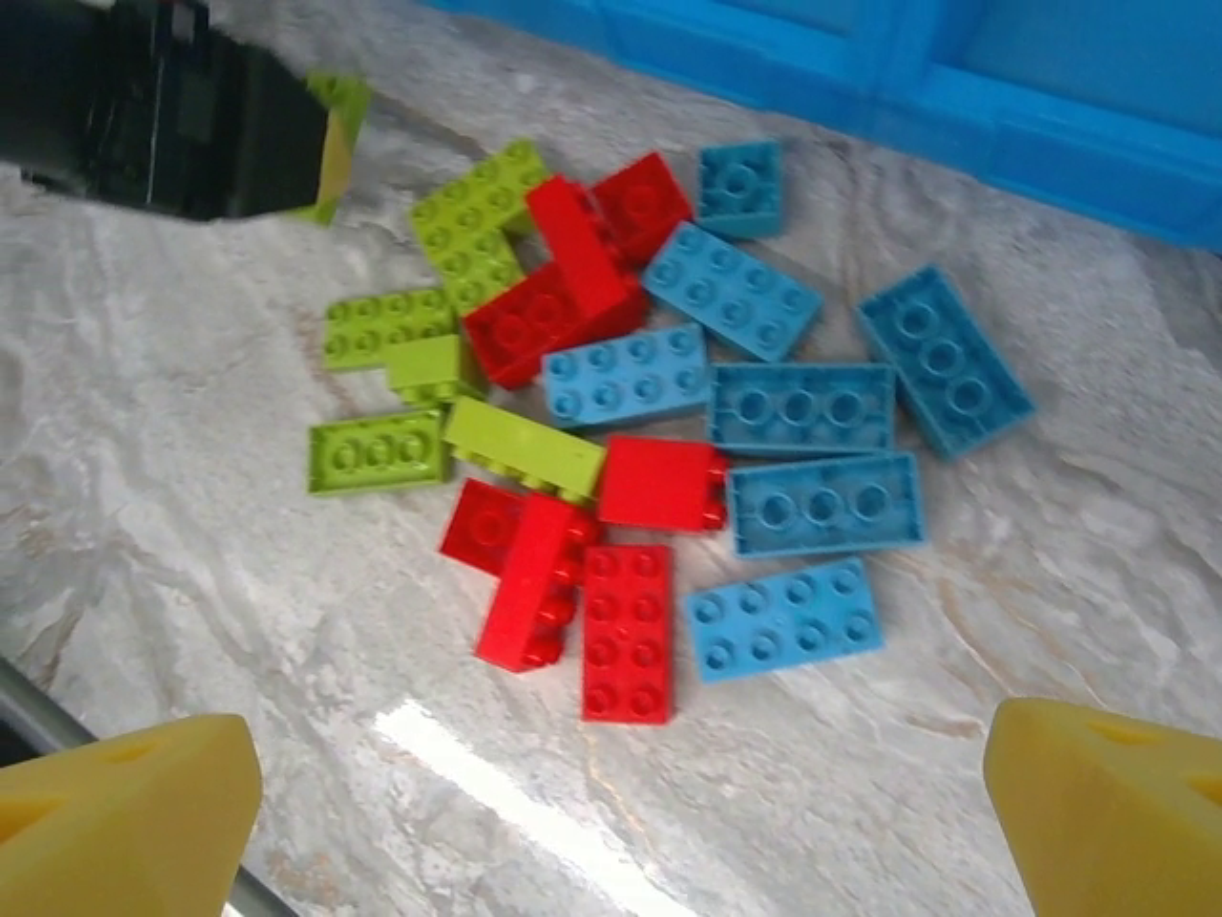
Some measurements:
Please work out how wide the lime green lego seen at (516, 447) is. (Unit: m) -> approx. 0.023 metres
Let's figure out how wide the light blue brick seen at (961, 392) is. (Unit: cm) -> approx. 3.5 centimetres
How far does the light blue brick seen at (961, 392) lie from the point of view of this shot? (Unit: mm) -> approx. 259 millimetres
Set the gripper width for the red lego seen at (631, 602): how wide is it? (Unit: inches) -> approx. 1.2 inches
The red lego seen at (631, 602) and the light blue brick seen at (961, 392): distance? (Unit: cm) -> approx. 13.8 centimetres
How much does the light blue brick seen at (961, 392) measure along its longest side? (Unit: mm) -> approx. 64 millimetres
